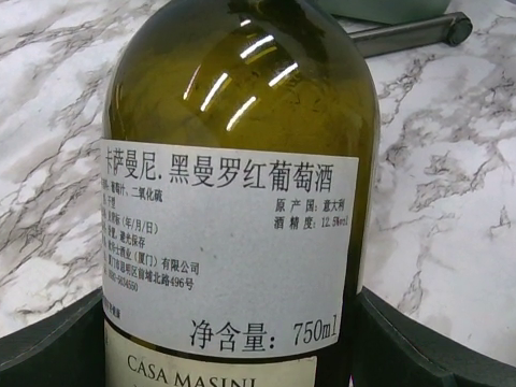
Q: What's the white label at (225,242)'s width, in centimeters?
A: About 6 centimeters
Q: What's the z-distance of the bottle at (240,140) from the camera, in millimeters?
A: About 88 millimeters
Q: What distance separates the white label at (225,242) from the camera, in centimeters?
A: About 9 centimeters
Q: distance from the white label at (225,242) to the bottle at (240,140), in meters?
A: About 0.02 meters
